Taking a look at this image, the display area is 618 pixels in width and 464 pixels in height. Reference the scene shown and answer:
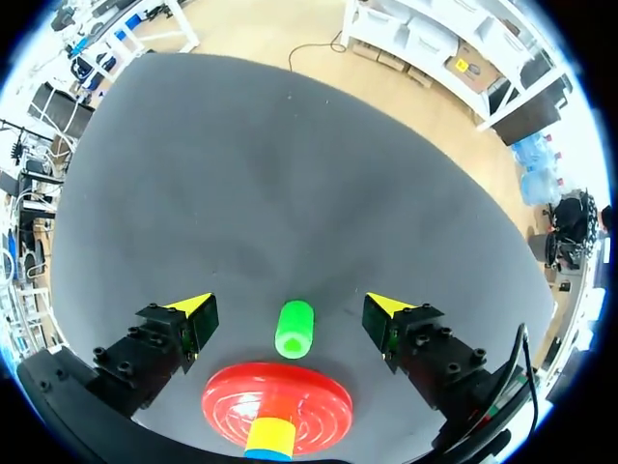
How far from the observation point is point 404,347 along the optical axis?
0.060m

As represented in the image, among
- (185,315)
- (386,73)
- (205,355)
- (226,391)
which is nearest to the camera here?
(185,315)

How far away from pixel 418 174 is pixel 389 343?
0.155 m

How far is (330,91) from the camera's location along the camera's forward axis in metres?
0.172

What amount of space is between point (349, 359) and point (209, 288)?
0.483 ft

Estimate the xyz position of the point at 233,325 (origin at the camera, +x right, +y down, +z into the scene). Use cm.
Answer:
(-5.9, 9.2, 16.5)

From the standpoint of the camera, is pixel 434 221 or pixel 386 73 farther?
pixel 386 73

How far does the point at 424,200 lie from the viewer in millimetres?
163

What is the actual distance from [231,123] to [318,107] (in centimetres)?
8.5

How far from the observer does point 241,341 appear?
164 millimetres

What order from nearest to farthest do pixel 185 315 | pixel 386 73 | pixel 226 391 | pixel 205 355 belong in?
pixel 185 315 → pixel 226 391 → pixel 205 355 → pixel 386 73

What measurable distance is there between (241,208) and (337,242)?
0.085m

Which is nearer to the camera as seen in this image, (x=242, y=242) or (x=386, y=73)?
(x=242, y=242)

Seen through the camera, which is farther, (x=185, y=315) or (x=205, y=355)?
(x=205, y=355)

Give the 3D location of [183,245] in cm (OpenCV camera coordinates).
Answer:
(-10.6, 1.8, 17.1)

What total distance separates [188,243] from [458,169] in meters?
0.284

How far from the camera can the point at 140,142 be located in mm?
180

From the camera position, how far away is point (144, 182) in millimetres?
177

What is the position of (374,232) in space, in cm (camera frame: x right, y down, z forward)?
(6.5, 0.6, 16.4)

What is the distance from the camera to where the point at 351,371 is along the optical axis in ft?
0.520

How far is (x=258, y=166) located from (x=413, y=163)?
0.475 feet

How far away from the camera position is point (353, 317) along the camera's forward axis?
161 mm

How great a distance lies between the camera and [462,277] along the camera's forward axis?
15.7 centimetres
